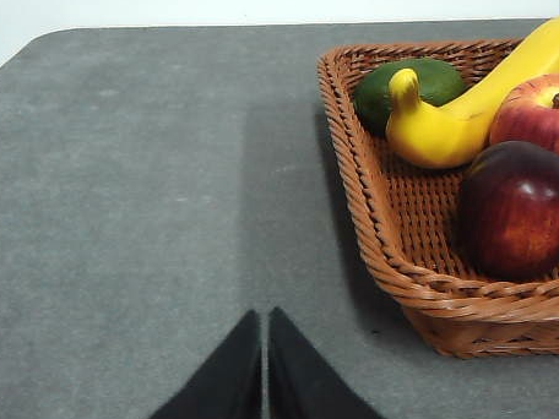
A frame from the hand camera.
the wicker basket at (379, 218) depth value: 9.8 inches.
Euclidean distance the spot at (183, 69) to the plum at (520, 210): 16.1 inches.
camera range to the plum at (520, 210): 10.3 inches.
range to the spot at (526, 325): 9.1 inches.
